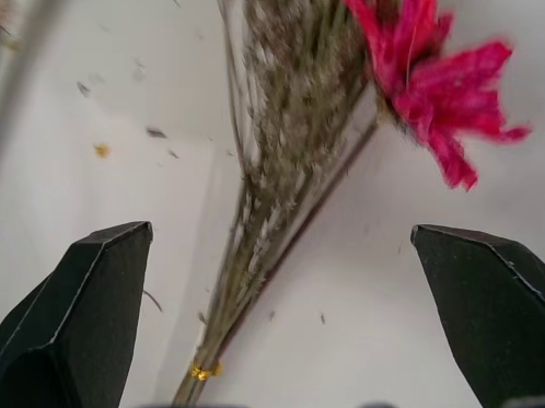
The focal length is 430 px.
I'm wondering how far the point at x=215, y=26 is from the bright pink-red daisy at x=439, y=84. I need it in centimetres. Digits only.
Answer:
9
Which of these two is further from the camera: the bright pink-red daisy at x=439, y=84, the point at x=310, y=327?
Answer:
point at x=310, y=327
how far the point at x=308, y=175 from the point at x=533, y=256
I need it in centimetres. Digits only.
Answer:
7
does the point at x=533, y=256 sit further than 20cm away from the lens
Answer yes or no.
Answer:
no
Checking: how far is the point at x=518, y=300 from my camera right now? I need it in centimetres. Digits only.
Answer:
7
